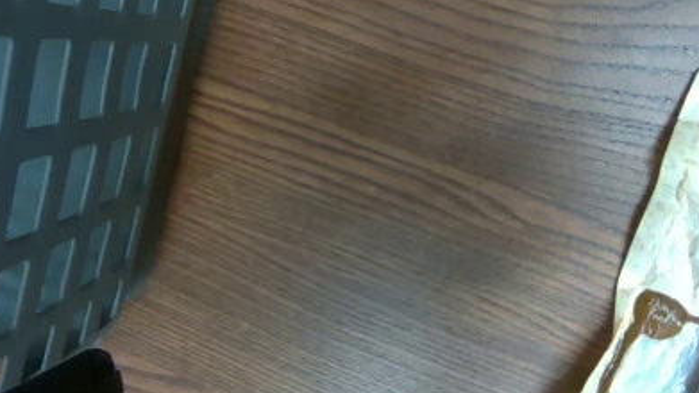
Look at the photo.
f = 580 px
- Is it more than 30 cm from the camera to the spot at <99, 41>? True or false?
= False
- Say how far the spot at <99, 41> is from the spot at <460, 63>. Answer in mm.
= 145
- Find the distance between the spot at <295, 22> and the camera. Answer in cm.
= 27.6
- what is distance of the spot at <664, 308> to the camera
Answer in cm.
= 24.1
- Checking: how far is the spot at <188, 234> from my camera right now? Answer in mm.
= 316
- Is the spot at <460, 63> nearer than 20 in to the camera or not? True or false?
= True
